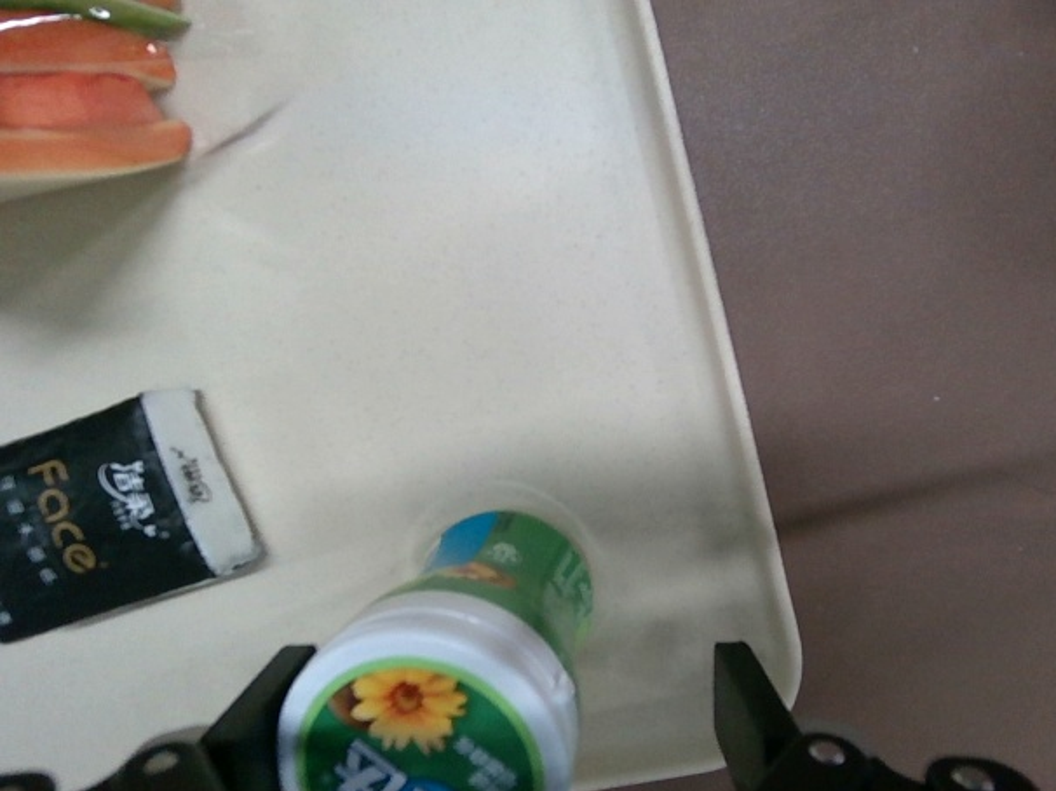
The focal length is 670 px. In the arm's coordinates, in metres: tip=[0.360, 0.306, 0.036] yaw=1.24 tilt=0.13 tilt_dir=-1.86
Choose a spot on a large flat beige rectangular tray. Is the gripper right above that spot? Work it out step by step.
Large flat beige rectangular tray: at (438, 262)
Where the gripper would land: (523, 649)
Error right in the image ~ -0.029 m
Error up in the image ~ 0.093 m
Image right, in the arm's axes = (cos(yaw), sin(yaw)) = (cos(1.24), sin(1.24)) = (0.325, 0.946)
Image up, in the arm's axes = (-sin(yaw), cos(yaw)) = (-0.946, 0.325)
Move = error right * image right + error up * image up = -0.029 * (0.325, 0.946) + 0.093 * (-0.946, 0.325) = (-0.097, 0.003) m
Target = tip + move = (0.360, 0.306) + (-0.097, 0.003) = (0.263, 0.309) m
Length of the move = sqrt((-0.097)**2 + 0.003**2) = 0.097 m
Lined up (within 0.02 m)? 0.097 >= 0.02, so no
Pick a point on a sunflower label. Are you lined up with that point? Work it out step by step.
Sunflower label: at (438, 722)
Where the gripper would land: (523, 649)
Error right in the image ~ -0.006 m
Error up in the image ~ 0.008 m, ignoring height (the point only appears below the landing spot because of the viewpoint)
Image right, in the arm's axes = (cos(yaw), sin(yaw)) = (cos(1.24), sin(1.24)) = (0.325, 0.946)
Image up, in the arm's axes = (-sin(yaw), cos(yaw)) = (-0.946, 0.325)
Move = error right * image right + error up * image up = -0.006 * (0.325, 0.946) + 0.008 * (-0.946, 0.325) = (-0.010, -0.003) m
Target = tip + move = (0.360, 0.306) + (-0.010, -0.003) = (0.350, 0.303) m
Length of the move = sqrt((-0.010)**2 + (-0.003)**2) = 0.010 m
Lined up (within 0.02 m)? 0.010 < 0.02, so yes
